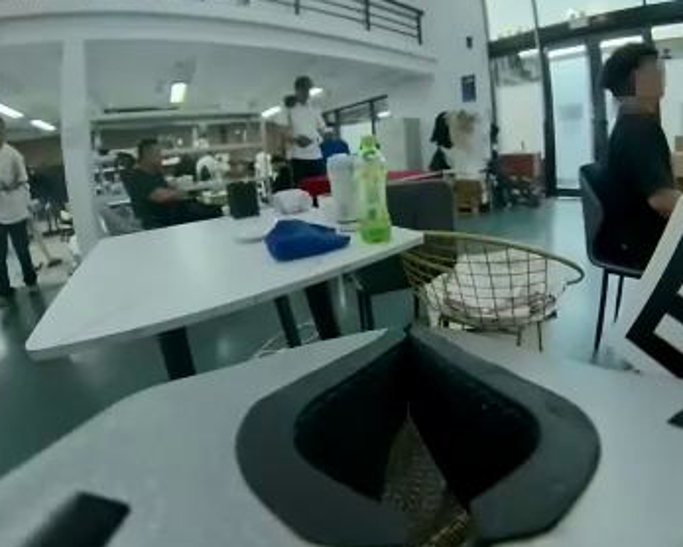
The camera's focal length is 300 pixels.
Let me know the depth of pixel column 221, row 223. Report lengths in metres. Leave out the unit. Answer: 0.930
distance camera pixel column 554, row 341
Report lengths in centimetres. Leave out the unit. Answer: 124.8
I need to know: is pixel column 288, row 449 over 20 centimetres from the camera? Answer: No
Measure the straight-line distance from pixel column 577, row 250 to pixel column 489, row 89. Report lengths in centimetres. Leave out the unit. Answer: 322.5
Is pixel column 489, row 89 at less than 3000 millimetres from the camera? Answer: No
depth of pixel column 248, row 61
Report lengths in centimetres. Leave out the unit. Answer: 332.8
